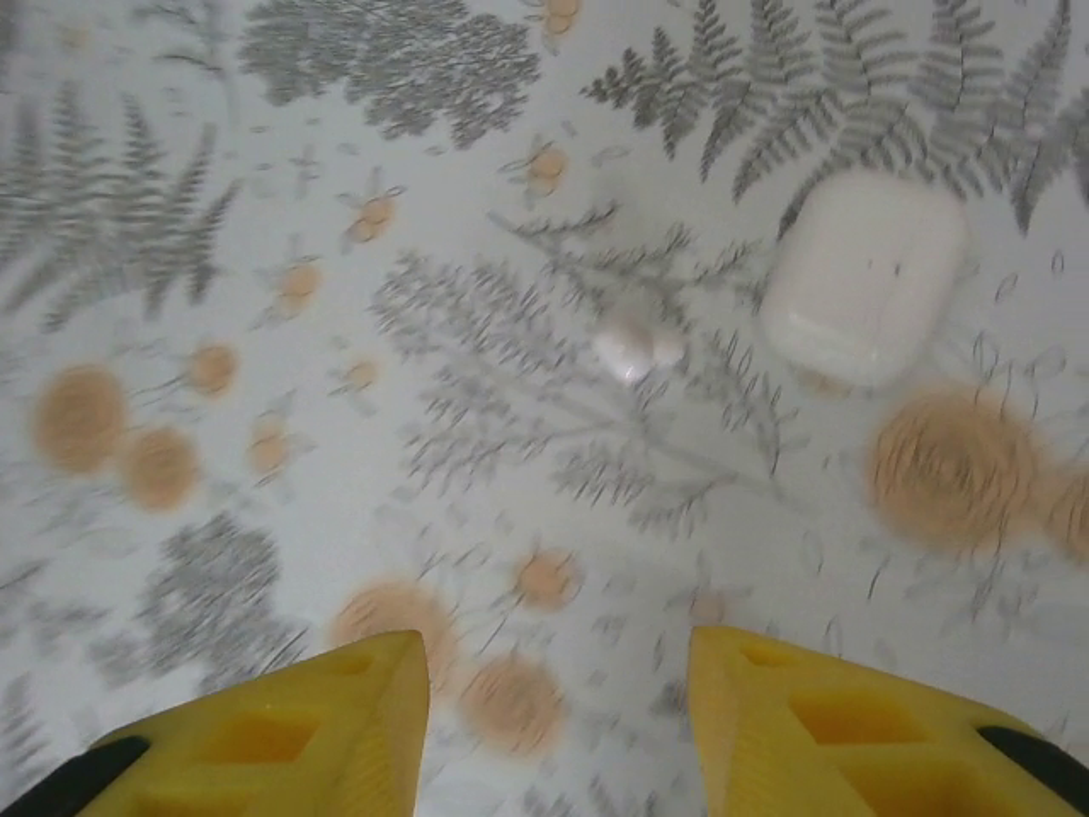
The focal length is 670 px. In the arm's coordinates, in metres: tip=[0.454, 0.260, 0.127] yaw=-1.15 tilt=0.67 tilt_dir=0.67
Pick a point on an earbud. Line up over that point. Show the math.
Earbud: pixel (638, 346)
Spot straight below the gripper: (623, 599)
Offset right in the image ≈ 0.008 m
Offset up in the image ≈ 0.076 m
Image right, in the arm's axes = (cos(yaw), sin(yaw)) = (cos(-1.15), sin(-1.15)) = (0.408, -0.913)
Image up, in the arm's axes = (-sin(yaw), cos(yaw)) = (0.913, 0.408)
Move = offset right · image right + offset up · image up = 0.008 · (0.408, -0.913) + 0.076 · (0.913, 0.408) = (0.073, 0.024) m
Target = tip + move = (0.454, 0.260) + (0.073, 0.024) = (0.527, 0.284) m
Length of the move = √(0.073² + 0.024²) = 0.077 m
Lined up before moving (within 0.02 m)? 0.077 ≥ 0.02, so no
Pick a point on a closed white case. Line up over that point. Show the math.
Closed white case: pixel (865, 278)
Spot straight below the gripper: (623, 599)
Offset right in the image ≈ 0.069 m
Offset up in the image ≈ 0.084 m
Image right, in the arm's axes = (cos(yaw), sin(yaw)) = (cos(-1.15), sin(-1.15)) = (0.408, -0.913)
Image up, in the arm's axes = (-sin(yaw), cos(yaw)) = (0.913, 0.408)
Move = offset right · image right + offset up · image up = 0.069 · (0.408, -0.913) + 0.084 · (0.913, 0.408) = (0.105, -0.029) m
Target = tip + move = (0.454, 0.260) + (0.105, -0.029) = (0.559, 0.231) m
Length of the move = √(0.105² + (-0.029)²) = 0.109 m
Lined up before moving (within 0.02 m)? 0.109 ≥ 0.02, so no
